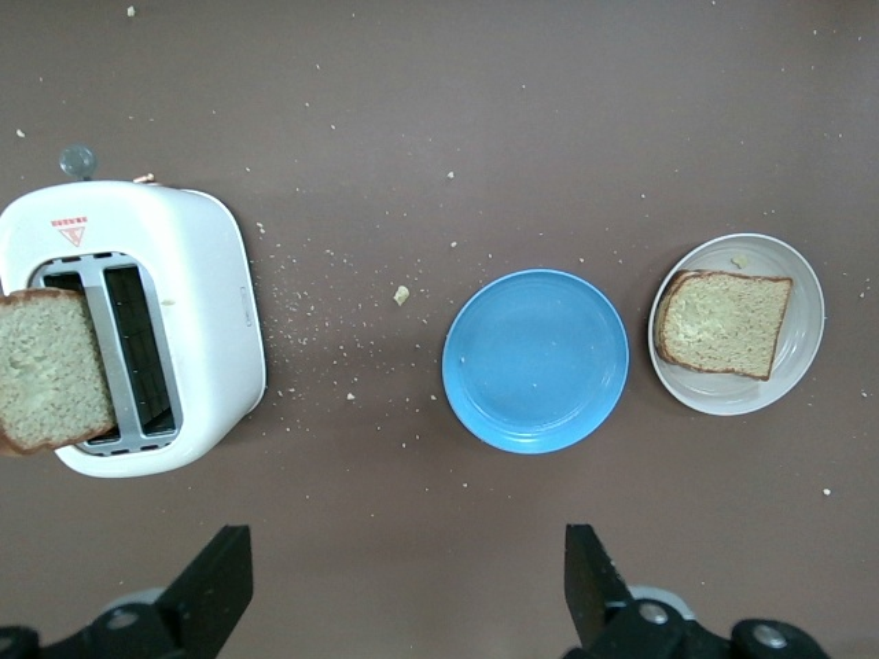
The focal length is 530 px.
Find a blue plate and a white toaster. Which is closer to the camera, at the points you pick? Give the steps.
Blue plate: pixel (536, 356), depth: about 57.3 cm
White toaster: pixel (154, 254), depth: about 37.6 cm
Compare the depths: 37.6 < 57.3
Answer: white toaster
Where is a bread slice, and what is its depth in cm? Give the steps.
Pixel: (718, 321)
Opposite edges: (714, 373), (728, 272)
Size in the image = sqrt((728 - 714)^2 + (373 - 272)^2) = 102 px
Real size: about 10.9 cm
Depth = focal length * real size / size in the image = 530 * 10.9 / 102 = 56.6 cm
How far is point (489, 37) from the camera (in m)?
0.52
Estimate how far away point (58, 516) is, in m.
0.57
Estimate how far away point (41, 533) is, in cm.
57.2
